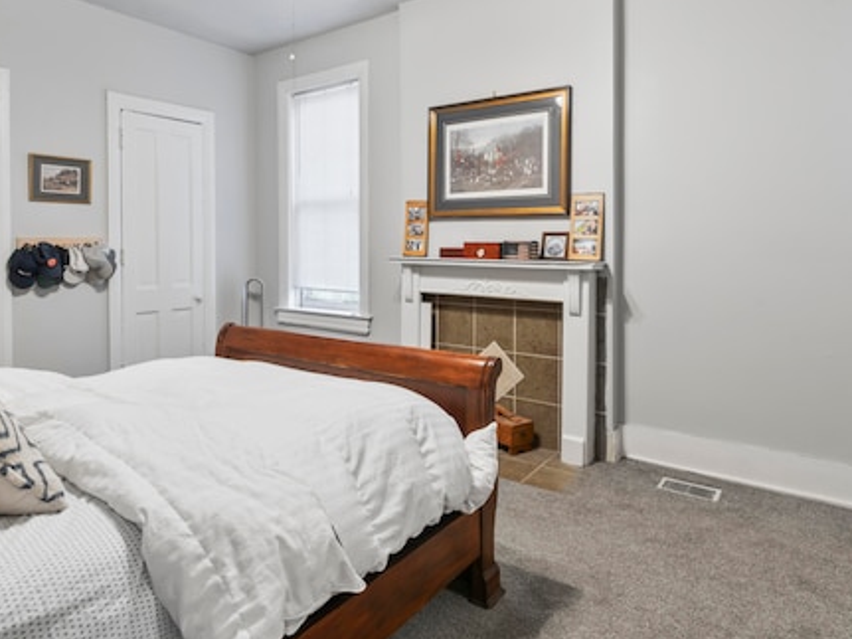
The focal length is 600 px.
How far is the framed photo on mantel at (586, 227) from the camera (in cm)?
317.4
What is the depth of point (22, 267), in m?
3.492
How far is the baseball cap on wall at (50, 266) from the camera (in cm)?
358.4
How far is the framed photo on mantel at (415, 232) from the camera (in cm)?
383.4
